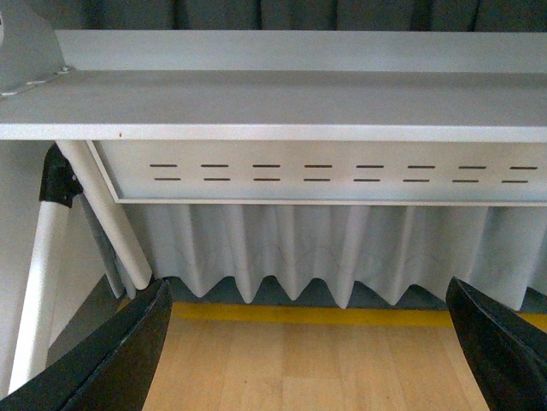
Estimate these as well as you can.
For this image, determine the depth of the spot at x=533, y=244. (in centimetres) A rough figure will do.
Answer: 65 cm
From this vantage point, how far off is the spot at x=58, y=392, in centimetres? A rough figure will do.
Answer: 6 cm
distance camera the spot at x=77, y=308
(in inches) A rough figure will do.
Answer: 25 in
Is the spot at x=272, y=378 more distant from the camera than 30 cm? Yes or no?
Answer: yes
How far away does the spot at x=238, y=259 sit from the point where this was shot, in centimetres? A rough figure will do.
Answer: 72 cm
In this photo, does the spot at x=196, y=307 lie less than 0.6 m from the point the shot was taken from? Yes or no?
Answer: no
